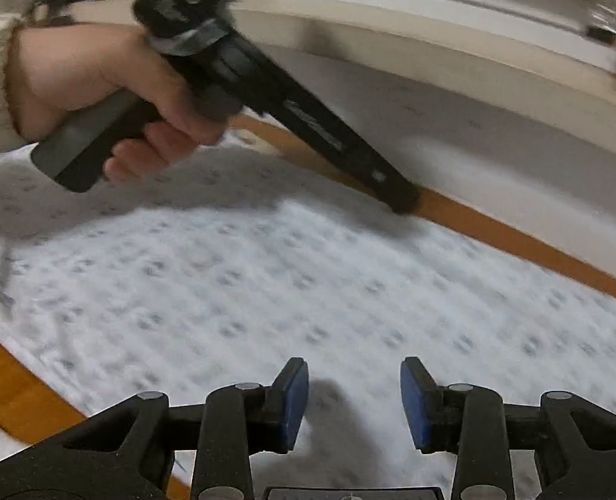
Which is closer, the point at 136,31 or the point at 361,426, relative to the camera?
the point at 361,426

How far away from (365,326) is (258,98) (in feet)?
0.356

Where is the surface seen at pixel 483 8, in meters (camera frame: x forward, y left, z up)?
(0.295, -0.134, 0.193)

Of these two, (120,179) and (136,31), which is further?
(120,179)

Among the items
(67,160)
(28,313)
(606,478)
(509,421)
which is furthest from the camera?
(67,160)

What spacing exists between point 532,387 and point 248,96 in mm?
173

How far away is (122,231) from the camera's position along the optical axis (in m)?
0.227

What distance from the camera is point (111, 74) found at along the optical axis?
19.4 cm

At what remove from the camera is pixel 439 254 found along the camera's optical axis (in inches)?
8.97

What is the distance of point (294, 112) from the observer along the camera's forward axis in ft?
0.630

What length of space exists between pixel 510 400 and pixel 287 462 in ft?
0.296

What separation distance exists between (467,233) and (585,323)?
8.9cm

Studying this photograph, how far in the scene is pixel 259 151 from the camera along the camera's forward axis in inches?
12.40

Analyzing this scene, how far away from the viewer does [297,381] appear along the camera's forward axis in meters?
0.116

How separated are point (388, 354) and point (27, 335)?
6.13 inches

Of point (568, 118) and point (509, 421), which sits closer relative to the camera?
point (509, 421)

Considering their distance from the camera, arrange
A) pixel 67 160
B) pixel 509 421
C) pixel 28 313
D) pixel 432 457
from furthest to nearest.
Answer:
pixel 67 160, pixel 28 313, pixel 432 457, pixel 509 421

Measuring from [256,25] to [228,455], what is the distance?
10.98 inches

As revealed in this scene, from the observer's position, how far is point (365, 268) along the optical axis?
0.217 m

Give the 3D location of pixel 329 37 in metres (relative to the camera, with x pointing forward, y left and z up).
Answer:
(0.248, -0.011, 0.128)

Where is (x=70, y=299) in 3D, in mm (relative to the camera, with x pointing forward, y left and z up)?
(183, 110, -22)

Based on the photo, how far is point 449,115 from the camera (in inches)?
10.23

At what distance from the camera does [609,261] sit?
22.5 centimetres
